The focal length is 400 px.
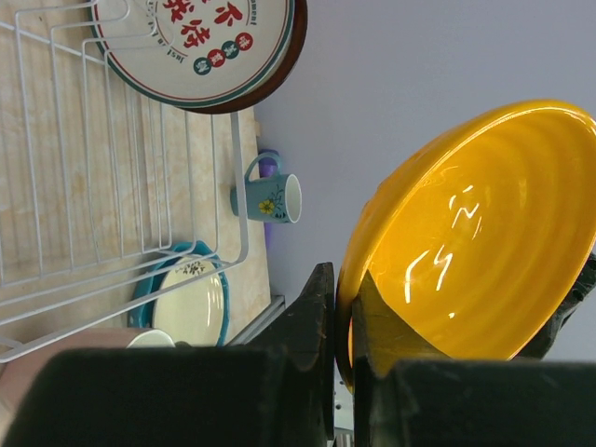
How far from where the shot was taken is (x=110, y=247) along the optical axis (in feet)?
1.460

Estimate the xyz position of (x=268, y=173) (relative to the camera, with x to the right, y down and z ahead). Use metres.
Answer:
(-0.057, -0.101, 0.831)

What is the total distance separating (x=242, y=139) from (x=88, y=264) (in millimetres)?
393

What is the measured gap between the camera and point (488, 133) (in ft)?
0.442

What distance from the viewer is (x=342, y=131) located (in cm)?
80.3

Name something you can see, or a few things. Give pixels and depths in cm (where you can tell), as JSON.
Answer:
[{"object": "brown-rimmed round plate", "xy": [201, 47], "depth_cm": 41.9}, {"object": "yellow-orange bowl", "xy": [481, 233], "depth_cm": 16.8}, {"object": "white wire dish rack", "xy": [53, 279]}]

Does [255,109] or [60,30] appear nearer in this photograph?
[60,30]

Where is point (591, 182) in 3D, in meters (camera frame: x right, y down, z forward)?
(0.116, -0.016, 0.147)

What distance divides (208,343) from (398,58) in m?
0.596

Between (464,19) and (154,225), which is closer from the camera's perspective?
(154,225)

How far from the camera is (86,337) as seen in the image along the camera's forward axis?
0.329 metres

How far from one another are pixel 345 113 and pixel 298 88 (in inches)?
4.35

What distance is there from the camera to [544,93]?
66.9cm

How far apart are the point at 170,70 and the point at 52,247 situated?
0.660ft

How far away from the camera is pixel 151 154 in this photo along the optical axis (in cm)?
51.0

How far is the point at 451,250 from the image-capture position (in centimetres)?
16.9

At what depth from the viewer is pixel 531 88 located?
0.674 m

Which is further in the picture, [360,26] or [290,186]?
[360,26]
